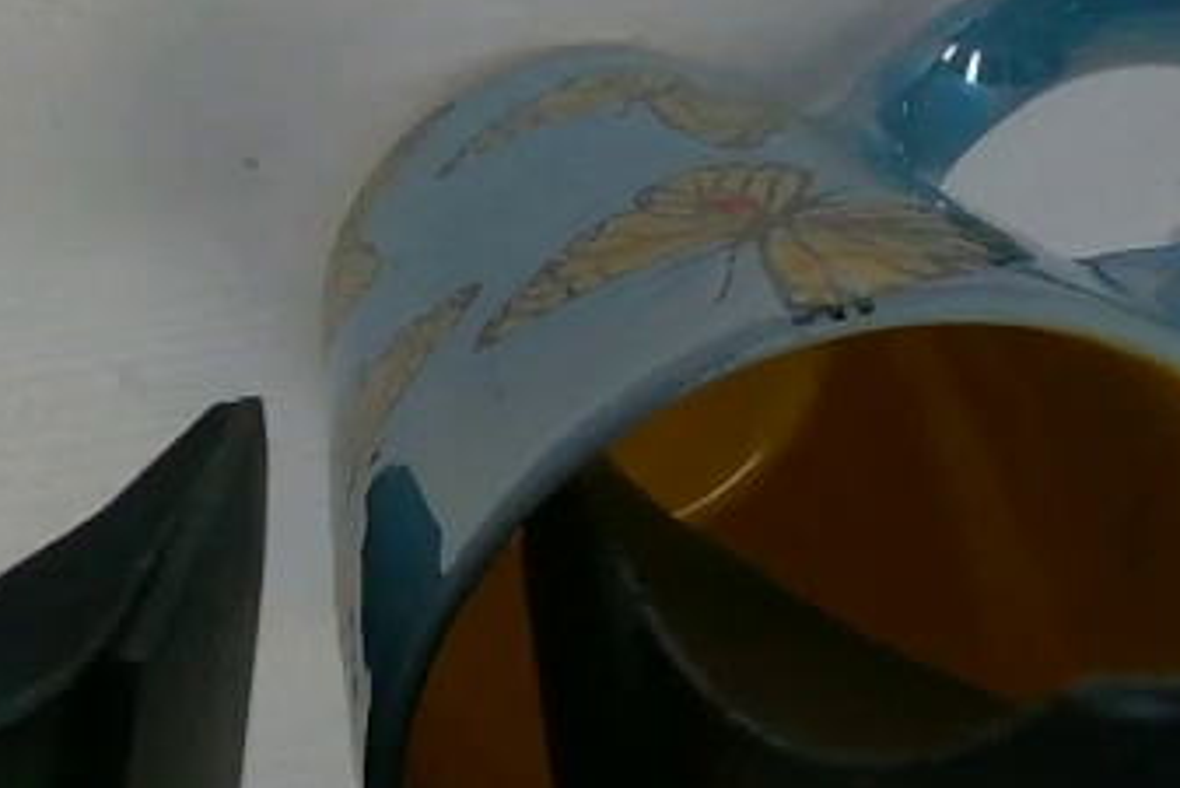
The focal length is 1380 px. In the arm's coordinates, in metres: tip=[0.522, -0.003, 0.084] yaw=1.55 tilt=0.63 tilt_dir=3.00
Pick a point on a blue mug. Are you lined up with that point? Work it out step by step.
Blue mug: pixel (653, 253)
Spot straight below the gripper: (386, 400)
Gap right in the image: about 0.023 m
Gap up in the image: about 0.021 m
Image right, in the arm's axes = (cos(yaw), sin(yaw)) = (cos(1.55), sin(1.55)) = (0.021, 1.000)
Image up, in the arm's axes = (-sin(yaw), cos(yaw)) = (-1.000, 0.021)
Move = gap right * image right + gap up * image up = 0.023 * (0.021, 1.000) + 0.021 * (-1.000, 0.021) = (-0.021, 0.023) m
Target = tip + move = (0.522, -0.003) + (-0.021, 0.023) = (0.501, 0.020) m
Length of the move = sqrt((-0.021)^2 + 0.023^2) = 0.031 m
Lined up (within 0.02 m)? 0.031 >= 0.02, so no
